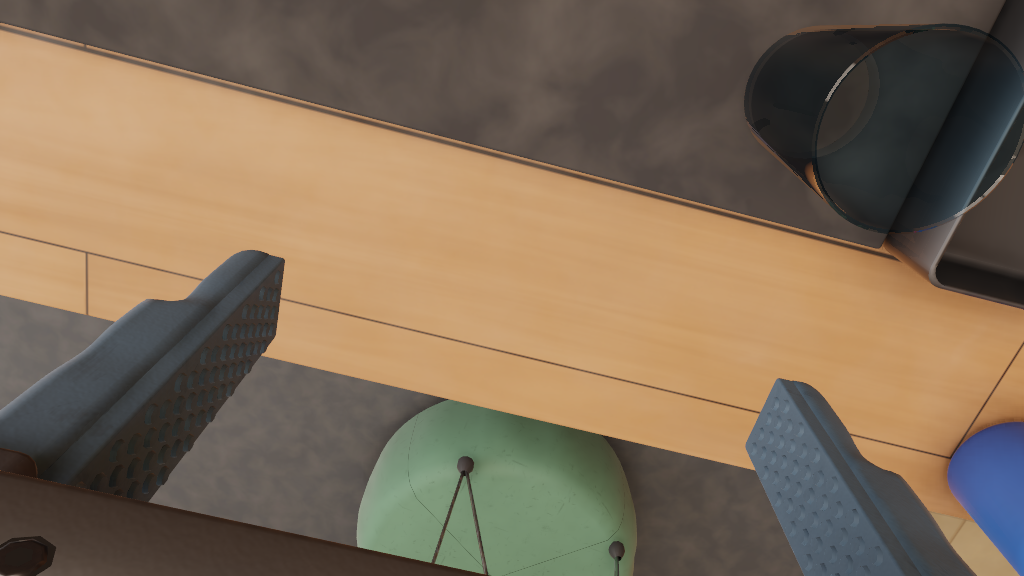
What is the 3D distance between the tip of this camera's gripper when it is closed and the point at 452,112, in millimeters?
234

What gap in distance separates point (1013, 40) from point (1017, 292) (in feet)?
0.433

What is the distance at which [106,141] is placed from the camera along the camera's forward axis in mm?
382

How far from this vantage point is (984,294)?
34.1cm

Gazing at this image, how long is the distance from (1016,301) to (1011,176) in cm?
7.4

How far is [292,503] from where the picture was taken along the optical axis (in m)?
1.439

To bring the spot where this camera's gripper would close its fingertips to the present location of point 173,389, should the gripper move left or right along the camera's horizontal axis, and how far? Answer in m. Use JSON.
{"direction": "left", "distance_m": 0.054}

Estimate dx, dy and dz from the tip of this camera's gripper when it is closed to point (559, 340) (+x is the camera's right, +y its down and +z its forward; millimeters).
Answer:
(27, 18, 270)

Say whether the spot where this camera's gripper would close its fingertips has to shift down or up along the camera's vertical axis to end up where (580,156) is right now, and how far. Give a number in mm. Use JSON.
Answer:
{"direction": "up", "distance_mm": 86}

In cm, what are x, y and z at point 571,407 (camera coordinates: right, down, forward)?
(3.9, 7.8, 44.2)

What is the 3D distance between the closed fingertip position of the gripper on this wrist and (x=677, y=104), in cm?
24.2

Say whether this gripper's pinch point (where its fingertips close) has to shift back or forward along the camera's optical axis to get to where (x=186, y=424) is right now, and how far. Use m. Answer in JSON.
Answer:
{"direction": "back", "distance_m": 0.043}

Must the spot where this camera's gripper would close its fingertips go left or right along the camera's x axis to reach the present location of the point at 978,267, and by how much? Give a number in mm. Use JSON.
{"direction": "right", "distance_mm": 266}

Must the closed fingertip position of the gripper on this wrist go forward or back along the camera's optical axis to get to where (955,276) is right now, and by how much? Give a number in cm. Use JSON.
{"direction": "forward", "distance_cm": 20.9}

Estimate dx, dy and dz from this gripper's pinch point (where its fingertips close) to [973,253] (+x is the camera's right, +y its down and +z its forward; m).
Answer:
(0.261, -0.035, 0.235)

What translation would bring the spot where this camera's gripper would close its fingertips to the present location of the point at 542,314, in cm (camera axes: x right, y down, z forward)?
(1.6, 0.1, 26.3)

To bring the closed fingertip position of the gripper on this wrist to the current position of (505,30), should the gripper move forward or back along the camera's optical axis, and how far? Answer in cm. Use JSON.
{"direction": "forward", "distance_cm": 18.7}

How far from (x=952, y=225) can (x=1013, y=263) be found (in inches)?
3.81

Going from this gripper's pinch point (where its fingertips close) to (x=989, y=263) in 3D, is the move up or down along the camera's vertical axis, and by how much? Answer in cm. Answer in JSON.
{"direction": "up", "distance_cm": 3.0}

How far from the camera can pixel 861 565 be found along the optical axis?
0.357ft
